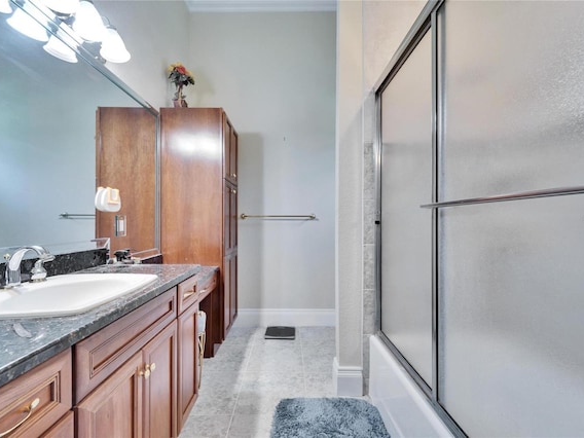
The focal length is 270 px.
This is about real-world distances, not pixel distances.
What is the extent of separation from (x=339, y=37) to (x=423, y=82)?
2.49 ft

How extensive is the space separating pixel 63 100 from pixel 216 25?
6.33 feet

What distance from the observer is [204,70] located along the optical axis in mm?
2606

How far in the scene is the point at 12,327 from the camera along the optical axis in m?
0.61

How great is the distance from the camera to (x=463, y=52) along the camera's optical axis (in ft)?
2.87

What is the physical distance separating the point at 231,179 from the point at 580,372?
2160mm

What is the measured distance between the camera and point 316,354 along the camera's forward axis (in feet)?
6.87

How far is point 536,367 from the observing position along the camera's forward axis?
24.6 inches

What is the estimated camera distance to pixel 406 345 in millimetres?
1230

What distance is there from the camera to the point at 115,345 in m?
0.76

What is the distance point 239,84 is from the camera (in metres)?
2.62

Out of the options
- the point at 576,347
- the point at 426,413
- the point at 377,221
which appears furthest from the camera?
the point at 377,221

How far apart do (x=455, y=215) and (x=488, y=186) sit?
0.16 metres

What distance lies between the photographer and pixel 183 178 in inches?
79.9

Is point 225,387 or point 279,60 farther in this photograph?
point 279,60

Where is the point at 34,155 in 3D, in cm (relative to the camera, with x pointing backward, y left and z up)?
(-109, 105, 26)

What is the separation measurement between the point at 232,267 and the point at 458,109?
2.00 meters

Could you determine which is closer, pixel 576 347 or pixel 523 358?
pixel 576 347

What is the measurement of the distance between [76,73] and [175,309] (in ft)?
4.04

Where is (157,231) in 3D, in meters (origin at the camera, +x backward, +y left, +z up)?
(-2.01, 1.00, -0.10)

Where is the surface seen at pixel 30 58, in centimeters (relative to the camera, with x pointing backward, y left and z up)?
(-108, 105, 64)

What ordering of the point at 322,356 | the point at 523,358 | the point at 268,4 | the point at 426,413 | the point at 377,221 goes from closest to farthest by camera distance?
the point at 523,358
the point at 426,413
the point at 377,221
the point at 322,356
the point at 268,4

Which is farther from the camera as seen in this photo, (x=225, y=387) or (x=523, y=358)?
(x=225, y=387)
